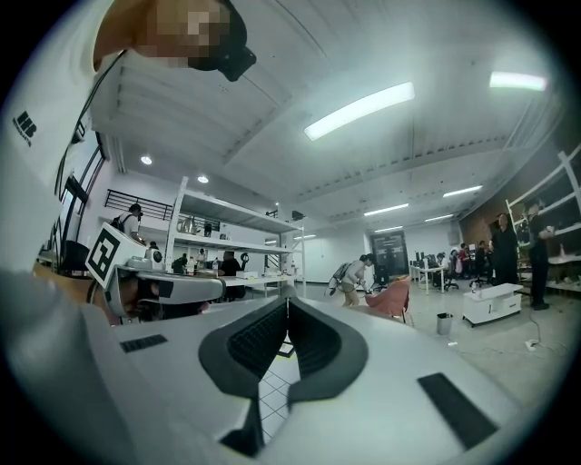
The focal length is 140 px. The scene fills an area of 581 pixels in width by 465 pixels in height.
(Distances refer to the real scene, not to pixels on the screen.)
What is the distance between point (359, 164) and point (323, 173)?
0.735 m

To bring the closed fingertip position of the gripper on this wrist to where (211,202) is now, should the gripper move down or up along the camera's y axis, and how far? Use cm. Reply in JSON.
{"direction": "up", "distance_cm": 36.9}

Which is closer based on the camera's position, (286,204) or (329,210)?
(286,204)

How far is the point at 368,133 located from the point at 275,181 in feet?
6.561

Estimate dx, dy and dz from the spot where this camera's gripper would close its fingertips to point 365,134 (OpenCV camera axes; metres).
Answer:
(1.125, -1.482, 1.518)

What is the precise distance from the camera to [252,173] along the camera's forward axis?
2598mm

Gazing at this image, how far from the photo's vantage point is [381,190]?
3052mm

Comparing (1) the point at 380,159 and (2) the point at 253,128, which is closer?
(2) the point at 253,128

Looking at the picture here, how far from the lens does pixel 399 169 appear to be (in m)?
2.005

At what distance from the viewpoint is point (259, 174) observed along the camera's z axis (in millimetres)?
2677

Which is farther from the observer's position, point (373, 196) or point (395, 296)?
point (373, 196)

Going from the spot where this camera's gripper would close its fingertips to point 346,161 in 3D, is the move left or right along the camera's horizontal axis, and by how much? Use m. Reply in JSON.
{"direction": "right", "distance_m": 1.036}

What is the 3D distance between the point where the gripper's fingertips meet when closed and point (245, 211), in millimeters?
1714

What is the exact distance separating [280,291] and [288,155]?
249.8cm

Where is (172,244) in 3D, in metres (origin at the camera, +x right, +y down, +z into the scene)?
(-1.023, 0.117, 0.968)

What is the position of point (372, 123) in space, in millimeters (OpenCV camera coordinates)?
(1139, -1478, 1421)

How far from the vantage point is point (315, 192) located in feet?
10.480

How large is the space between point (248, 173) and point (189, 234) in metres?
1.827

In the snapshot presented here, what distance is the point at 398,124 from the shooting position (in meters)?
1.322

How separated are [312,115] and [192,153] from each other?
2.053 meters

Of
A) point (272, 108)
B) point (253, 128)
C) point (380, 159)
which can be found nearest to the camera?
point (272, 108)

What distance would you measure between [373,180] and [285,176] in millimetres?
1797

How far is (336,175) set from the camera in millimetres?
2666

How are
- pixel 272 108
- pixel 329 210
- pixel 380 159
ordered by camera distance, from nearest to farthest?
pixel 272 108
pixel 380 159
pixel 329 210

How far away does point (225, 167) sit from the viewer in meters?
2.026

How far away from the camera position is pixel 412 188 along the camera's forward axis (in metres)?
2.798

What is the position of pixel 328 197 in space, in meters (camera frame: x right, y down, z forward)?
(1.038, -0.915, 3.569)
